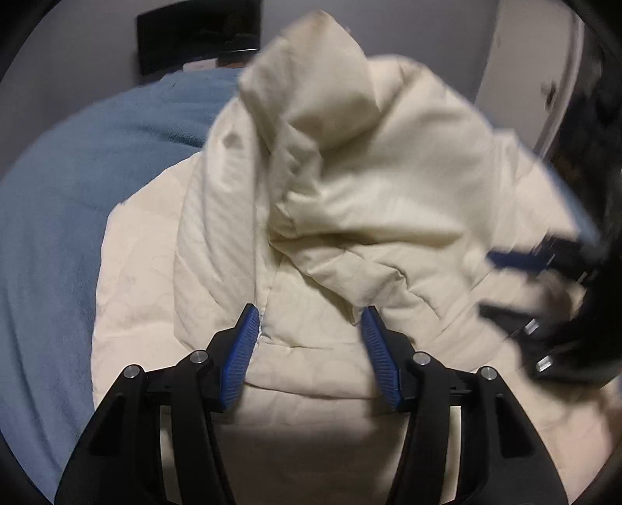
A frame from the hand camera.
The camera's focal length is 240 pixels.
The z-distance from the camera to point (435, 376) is 7 cm.
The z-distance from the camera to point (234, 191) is 11 cm.
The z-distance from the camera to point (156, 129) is 25 cm.
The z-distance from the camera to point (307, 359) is 10 cm.
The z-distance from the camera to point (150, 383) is 6 cm.
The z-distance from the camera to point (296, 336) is 11 cm.
